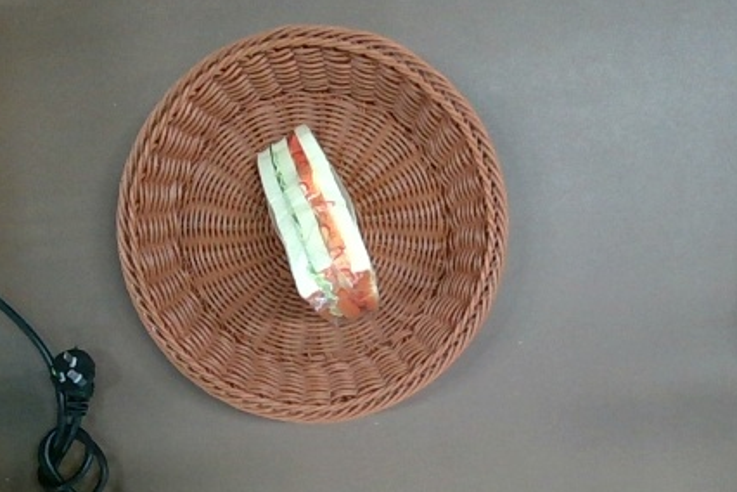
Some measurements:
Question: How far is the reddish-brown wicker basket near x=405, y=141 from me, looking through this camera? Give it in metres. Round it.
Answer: 0.53 metres

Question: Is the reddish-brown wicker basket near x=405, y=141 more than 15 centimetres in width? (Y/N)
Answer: Y

